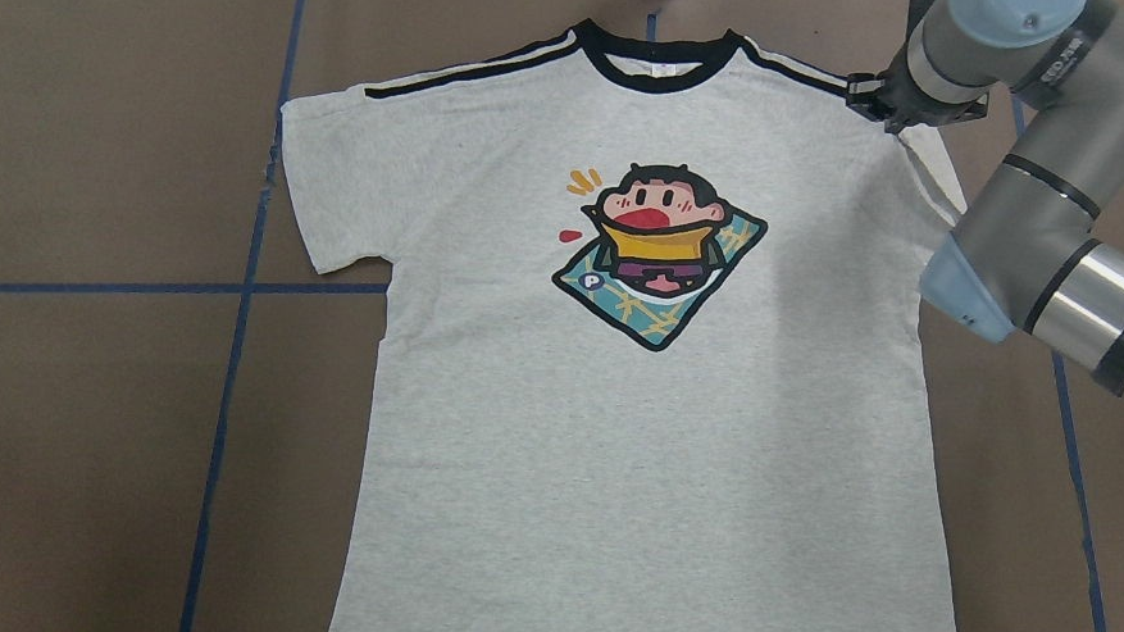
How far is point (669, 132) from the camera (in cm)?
96.8
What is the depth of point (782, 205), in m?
0.929
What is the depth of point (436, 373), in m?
0.863
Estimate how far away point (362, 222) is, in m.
0.921
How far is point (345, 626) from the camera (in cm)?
77.5
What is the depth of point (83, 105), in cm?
97.0
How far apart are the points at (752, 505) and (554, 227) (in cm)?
35.4
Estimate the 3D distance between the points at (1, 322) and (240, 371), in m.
0.249
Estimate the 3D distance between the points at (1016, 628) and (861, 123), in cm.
52.9
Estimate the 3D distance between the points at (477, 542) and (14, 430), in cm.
45.1
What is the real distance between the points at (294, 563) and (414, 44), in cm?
58.3
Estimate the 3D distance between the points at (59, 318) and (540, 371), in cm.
47.6
